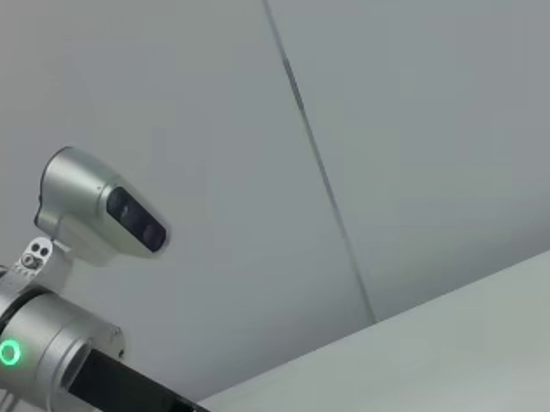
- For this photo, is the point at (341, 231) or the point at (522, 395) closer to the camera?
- the point at (522, 395)
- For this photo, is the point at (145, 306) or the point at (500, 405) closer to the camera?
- the point at (500, 405)
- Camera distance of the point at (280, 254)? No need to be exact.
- 37 inches
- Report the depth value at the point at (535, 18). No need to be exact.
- 37 inches
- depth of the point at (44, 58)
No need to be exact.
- 34 inches
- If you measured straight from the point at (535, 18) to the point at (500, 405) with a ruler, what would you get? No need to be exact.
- 16 inches
